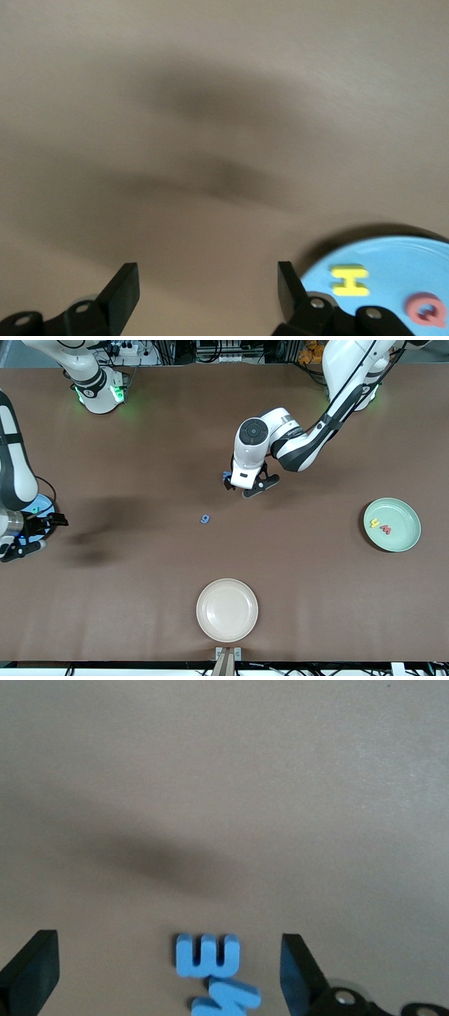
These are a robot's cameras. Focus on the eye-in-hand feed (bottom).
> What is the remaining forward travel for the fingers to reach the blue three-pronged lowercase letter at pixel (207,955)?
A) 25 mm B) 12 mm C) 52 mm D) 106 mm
C) 52 mm
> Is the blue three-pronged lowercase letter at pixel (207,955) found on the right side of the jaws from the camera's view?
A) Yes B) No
A) Yes
